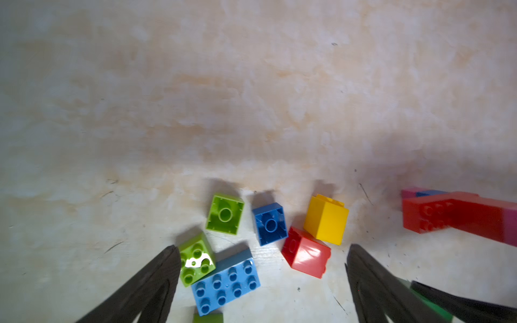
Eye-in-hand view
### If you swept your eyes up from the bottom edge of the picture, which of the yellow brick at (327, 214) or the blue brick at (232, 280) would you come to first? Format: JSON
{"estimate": "the blue brick"}

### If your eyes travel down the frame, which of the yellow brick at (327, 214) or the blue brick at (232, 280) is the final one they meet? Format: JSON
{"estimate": "the blue brick"}

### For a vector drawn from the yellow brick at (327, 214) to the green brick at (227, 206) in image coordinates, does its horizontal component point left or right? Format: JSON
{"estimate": "left"}

